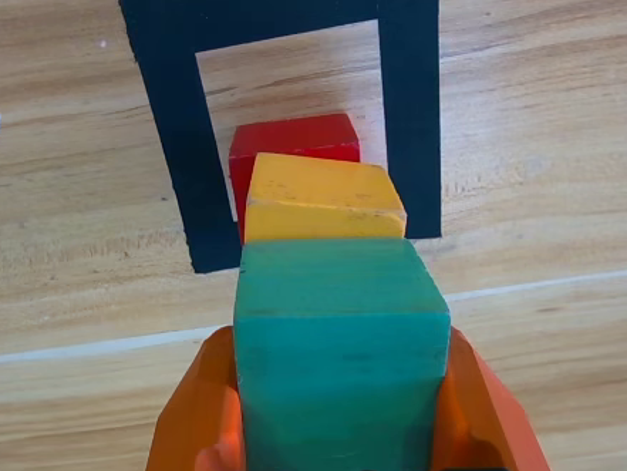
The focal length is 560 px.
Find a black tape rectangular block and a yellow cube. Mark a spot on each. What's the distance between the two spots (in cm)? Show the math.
Black tape rectangular block: pixel (411, 94), depth ≈ 19.7 cm
Yellow cube: pixel (324, 201), depth ≈ 13.5 cm
Gap across the image ≈ 6.0 cm
Depth gap = 19.7 - 13.5 = 6.2 cm
Straight-line distance = √(gap across the image² + depth gap²) = √(6.0² + 6.2²) = 8.6 cm
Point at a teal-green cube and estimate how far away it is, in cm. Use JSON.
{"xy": [340, 366], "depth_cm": 11.1}
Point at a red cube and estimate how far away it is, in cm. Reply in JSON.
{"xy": [295, 137], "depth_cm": 18.1}
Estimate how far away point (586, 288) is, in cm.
23.9
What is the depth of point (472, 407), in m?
0.104
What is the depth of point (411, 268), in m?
0.121
